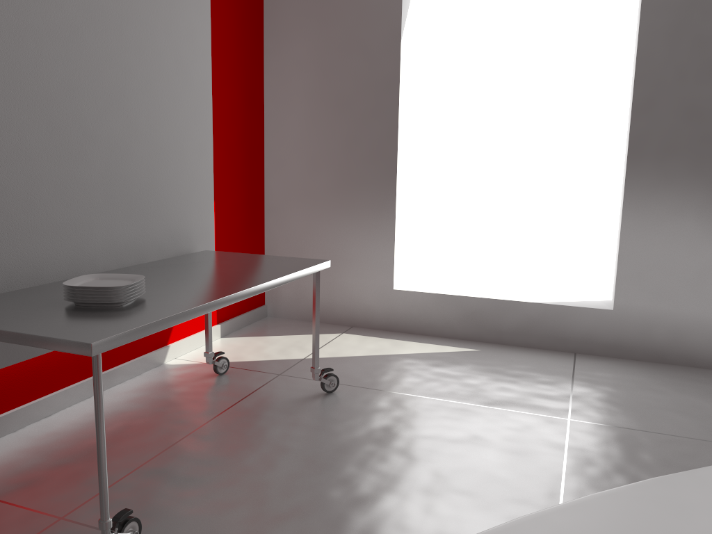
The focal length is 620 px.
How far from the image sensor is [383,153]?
13.5 ft

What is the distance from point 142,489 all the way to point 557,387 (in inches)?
83.6

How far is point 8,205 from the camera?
7.15 ft

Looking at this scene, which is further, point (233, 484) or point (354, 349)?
point (354, 349)

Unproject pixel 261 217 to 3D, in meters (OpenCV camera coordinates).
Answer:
(-0.68, -0.36, 4.47)

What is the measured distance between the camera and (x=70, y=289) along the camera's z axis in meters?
1.98

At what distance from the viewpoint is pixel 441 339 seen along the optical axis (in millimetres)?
4117

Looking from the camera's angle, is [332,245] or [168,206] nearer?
[168,206]

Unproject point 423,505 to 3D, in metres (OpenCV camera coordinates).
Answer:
(0.23, 0.81, 2.11)

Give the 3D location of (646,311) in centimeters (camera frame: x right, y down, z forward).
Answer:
(174, 26, 369)

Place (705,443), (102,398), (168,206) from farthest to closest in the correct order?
1. (168,206)
2. (705,443)
3. (102,398)

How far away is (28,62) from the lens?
2.21 meters

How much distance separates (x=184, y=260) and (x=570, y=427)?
6.32ft

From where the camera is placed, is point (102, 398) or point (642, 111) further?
point (642, 111)

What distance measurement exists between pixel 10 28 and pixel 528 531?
93.1 inches

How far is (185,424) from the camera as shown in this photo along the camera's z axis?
2.71 meters

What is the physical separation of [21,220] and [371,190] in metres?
2.39

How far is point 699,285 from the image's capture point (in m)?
3.57

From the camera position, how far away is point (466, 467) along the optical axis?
2.38m

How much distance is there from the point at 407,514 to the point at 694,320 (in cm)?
244

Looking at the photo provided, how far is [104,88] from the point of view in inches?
101

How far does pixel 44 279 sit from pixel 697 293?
340 centimetres

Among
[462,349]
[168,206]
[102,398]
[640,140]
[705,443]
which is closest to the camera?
[102,398]
